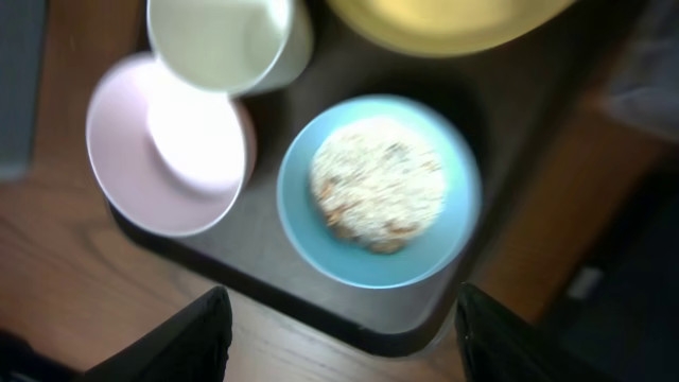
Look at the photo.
Query: So is the light blue bowl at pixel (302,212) left of the fingers, or right of them?
Result: left
Query: Along the gripper's pointing direction, how far is the fingertip plane from the rice-like crumbs in cm? Just the number.
Result: 15.7
Query: Can you confirm the rice-like crumbs lies to the right of the end effector?
Result: Yes.
Query: How far is the light blue bowl in front of your fingers, counting only the gripper's forward direction in cm? Just the number.
Result: 14.1
